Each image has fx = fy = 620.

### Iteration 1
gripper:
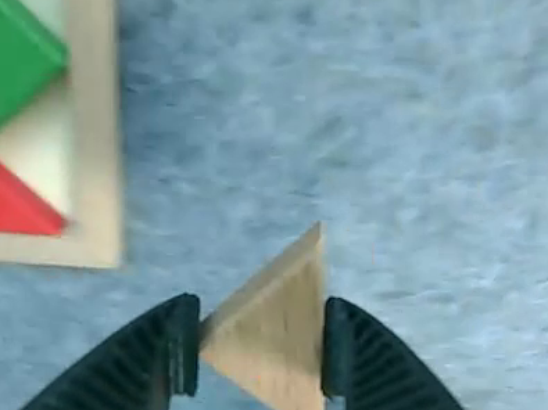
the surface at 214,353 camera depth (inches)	5

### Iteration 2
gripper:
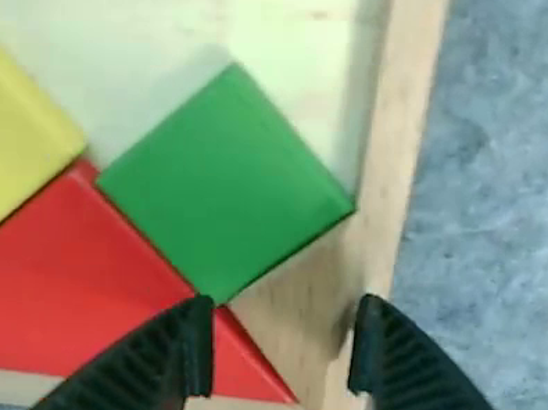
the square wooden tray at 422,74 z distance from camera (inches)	4
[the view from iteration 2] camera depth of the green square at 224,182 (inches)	5
